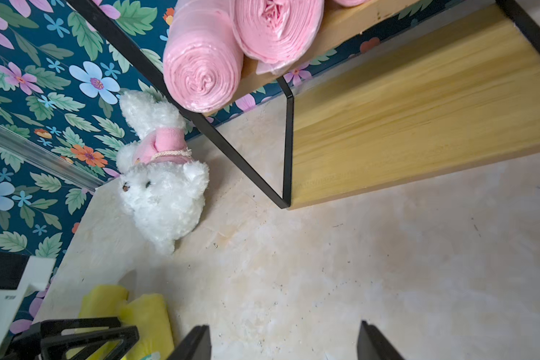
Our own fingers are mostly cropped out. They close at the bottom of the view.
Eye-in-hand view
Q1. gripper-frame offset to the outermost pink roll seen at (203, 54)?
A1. left 4.6 cm / up 9.5 cm / forward 9.1 cm

